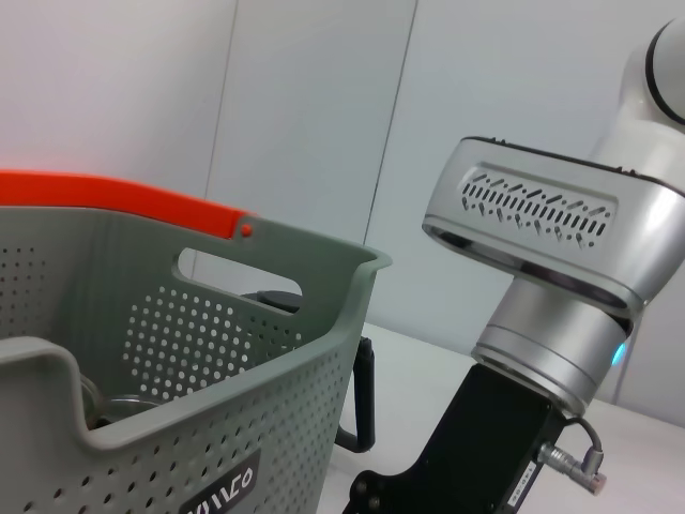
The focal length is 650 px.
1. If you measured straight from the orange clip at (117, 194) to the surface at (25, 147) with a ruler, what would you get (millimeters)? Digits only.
71
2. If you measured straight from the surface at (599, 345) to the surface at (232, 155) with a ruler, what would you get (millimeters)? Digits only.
428
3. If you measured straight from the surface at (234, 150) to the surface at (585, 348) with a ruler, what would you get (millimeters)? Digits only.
428
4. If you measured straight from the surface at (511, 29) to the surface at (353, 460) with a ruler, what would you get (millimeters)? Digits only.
595
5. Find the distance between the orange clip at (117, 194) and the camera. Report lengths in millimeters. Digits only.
492
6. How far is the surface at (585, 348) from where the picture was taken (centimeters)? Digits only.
31.9
